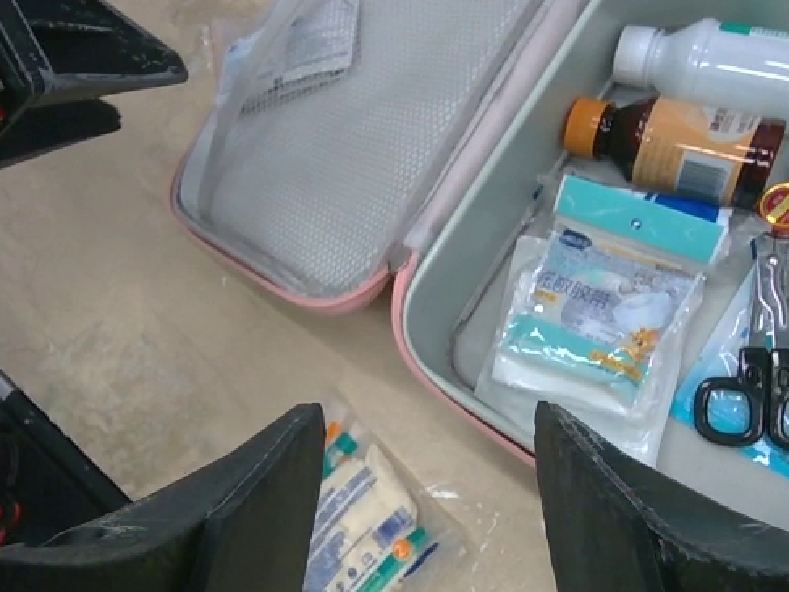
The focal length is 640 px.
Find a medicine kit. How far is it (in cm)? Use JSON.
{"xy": [388, 133], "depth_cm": 32.0}
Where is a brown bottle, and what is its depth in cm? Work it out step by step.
Position in the image: (675, 146)
Edges: (566, 125), (772, 166)
Span in pixels = sqrt((772 - 566)**2 + (166 - 125)**2) = 210 px
Actual span ~ 9.9 cm
Distance from the camera = focal length * actual span / span in pixels = 640 * 9.9 / 210 = 30.2 cm
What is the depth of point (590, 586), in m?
0.10
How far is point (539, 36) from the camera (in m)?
0.29
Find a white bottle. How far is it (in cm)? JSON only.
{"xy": [772, 73], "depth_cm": 28.9}
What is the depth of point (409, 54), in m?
0.33
